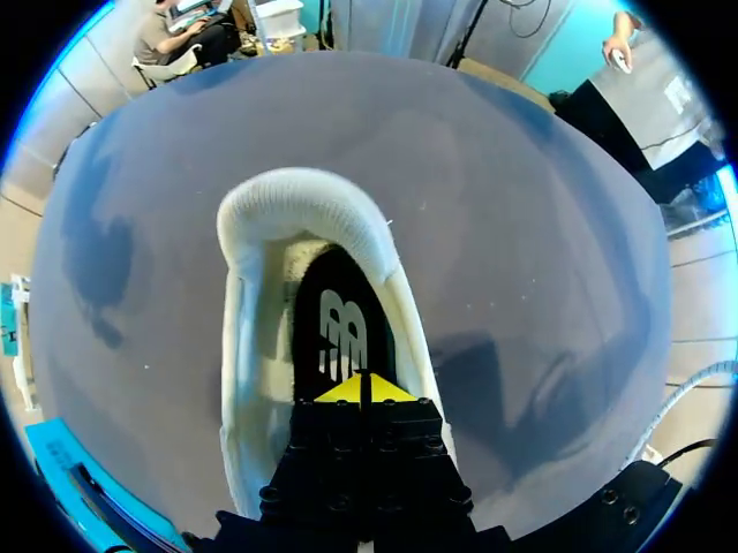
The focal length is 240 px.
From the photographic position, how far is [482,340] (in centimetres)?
16.8

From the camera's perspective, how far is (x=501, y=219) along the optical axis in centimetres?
18.4

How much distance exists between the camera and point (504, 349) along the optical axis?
0.550ft

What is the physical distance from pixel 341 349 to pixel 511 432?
0.179 m

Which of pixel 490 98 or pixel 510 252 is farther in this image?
pixel 490 98

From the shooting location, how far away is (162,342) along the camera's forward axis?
14.9 centimetres

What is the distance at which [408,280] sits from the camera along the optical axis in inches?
6.71

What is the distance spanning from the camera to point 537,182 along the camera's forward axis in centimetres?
19.5

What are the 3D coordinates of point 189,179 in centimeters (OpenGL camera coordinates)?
(-16.9, 9.8, -17.1)

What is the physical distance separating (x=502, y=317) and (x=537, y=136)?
0.240m

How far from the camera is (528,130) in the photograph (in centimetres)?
20.8

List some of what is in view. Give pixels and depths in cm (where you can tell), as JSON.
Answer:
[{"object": "black insole", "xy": [340, 312], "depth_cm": 11.3}, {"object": "padded heel collar", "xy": [301, 196]}]

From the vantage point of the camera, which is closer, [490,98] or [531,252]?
[531,252]

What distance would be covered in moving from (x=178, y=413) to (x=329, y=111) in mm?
309

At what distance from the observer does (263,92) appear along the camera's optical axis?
0.191 metres

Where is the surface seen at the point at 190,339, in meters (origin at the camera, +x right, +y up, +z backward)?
(-0.139, -0.045, -0.152)

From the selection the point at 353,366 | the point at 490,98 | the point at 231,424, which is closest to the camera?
the point at 231,424

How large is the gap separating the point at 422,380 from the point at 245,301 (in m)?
0.072
